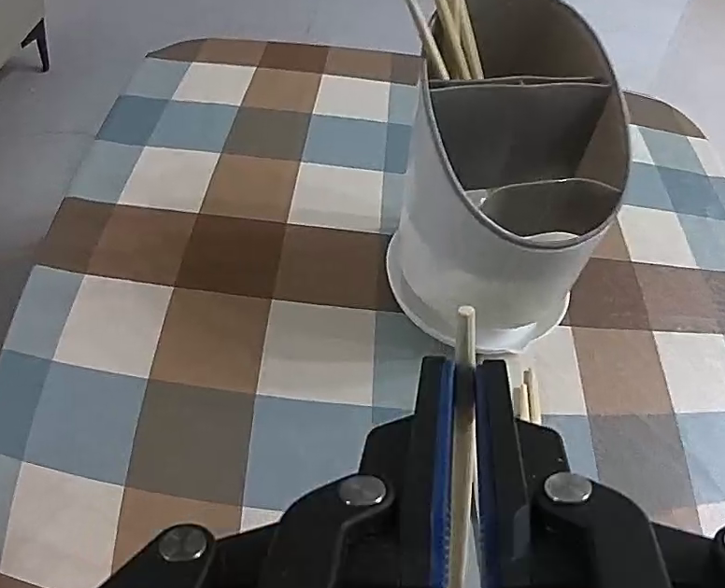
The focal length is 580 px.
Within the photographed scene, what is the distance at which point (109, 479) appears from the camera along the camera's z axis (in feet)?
0.875

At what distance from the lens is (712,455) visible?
11.78 inches

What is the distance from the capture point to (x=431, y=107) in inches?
9.54

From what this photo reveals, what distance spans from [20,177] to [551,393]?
2.987 feet

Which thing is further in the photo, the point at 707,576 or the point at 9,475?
the point at 9,475

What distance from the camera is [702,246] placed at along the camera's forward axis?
41.3cm

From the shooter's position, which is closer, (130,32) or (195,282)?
(195,282)

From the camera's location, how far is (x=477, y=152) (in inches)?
11.03

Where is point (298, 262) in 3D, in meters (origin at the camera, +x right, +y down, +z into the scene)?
(-0.041, -0.019, 0.364)

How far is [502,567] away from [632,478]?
0.268 metres

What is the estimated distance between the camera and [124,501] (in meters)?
0.261

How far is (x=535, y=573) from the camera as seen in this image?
0.067m

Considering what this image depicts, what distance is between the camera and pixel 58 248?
34.8cm

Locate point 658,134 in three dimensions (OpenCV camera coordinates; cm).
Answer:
(29.3, -15.8, 50.6)

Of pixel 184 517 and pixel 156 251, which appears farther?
pixel 156 251

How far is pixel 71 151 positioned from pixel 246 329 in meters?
0.768

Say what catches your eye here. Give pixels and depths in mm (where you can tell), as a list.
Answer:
- checked cloth (238,273): 355 mm
- white holder (507,189)

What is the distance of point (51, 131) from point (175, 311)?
813 millimetres
